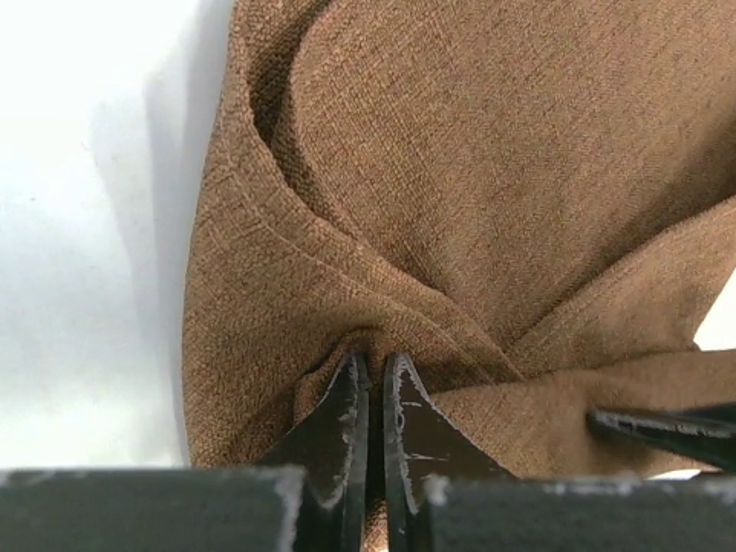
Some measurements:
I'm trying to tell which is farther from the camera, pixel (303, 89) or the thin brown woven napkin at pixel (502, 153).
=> The thin brown woven napkin at pixel (502, 153) is deeper.
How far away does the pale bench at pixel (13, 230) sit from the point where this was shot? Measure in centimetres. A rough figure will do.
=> Depth: 10 cm.
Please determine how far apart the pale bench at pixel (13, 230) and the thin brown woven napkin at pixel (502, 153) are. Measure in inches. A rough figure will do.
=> My estimate is 5 in.
